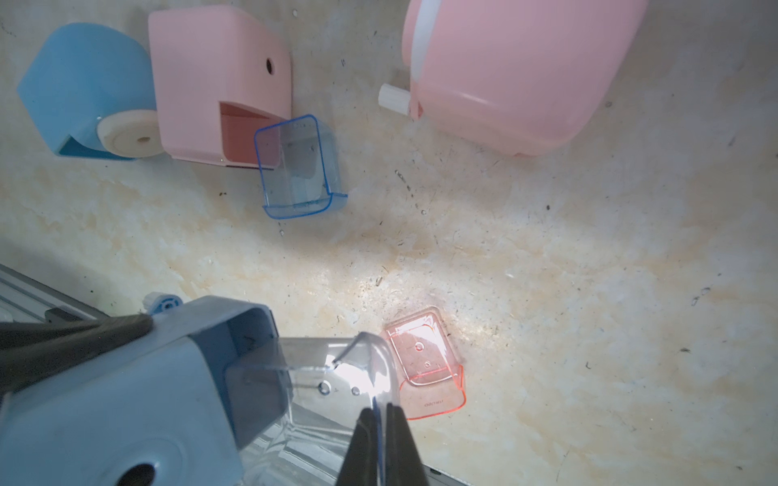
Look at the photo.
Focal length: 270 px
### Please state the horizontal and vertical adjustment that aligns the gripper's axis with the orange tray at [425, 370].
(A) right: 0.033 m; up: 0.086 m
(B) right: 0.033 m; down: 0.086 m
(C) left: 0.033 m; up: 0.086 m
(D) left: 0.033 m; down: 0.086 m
B

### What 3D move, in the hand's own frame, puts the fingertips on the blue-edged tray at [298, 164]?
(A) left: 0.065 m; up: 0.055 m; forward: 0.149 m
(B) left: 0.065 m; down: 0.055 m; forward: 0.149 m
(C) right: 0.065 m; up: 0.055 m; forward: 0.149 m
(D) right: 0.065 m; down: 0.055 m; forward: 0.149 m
A

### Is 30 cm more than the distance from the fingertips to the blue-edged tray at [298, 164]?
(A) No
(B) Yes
B

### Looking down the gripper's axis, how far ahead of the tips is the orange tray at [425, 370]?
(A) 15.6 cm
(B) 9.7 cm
B

